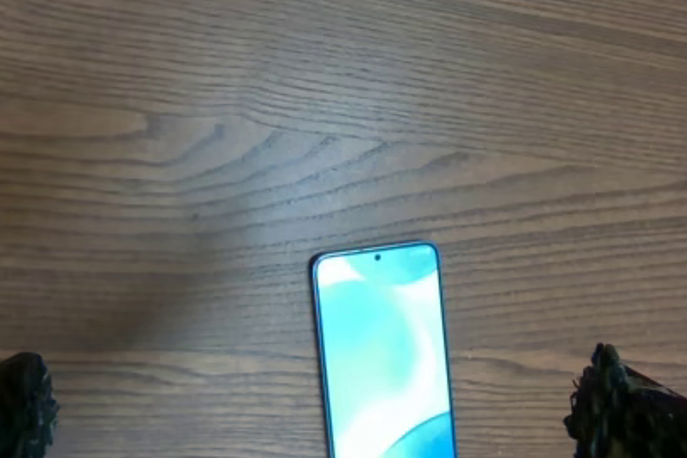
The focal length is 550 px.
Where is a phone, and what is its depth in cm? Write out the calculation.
Pixel: (378, 288)
Endpoints: (322, 378), (447, 367)
Size in pixels = √((447 - 322)² + (378 - 367)²) = 125 px
Real size ≈ 7.4 cm
Depth = focal length × real size / size in pixels = 550 × 7.4 / 125 = 32.6 cm
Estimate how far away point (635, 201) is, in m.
0.368
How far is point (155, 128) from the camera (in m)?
0.288
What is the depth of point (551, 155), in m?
0.351
